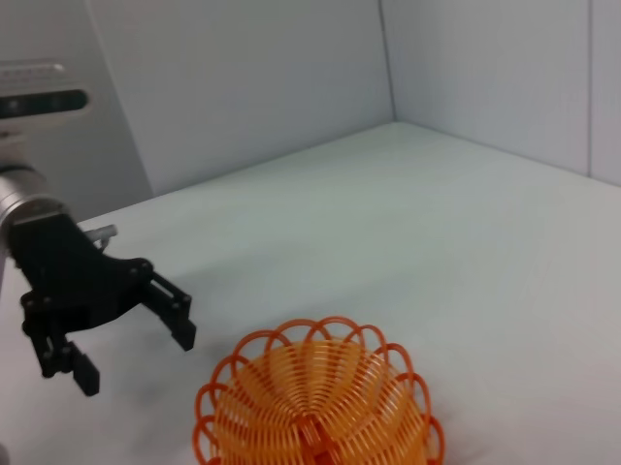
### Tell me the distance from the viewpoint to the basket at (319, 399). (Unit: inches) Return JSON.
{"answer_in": 14.6}

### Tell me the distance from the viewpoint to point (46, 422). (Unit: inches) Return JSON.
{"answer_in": 16.6}

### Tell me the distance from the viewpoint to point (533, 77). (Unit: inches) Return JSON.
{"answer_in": 24.6}

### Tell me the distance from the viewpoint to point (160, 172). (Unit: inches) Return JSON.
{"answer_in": 33.2}

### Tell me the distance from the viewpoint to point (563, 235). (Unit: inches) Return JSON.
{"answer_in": 19.9}

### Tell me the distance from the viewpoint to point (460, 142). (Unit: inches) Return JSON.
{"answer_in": 30.6}

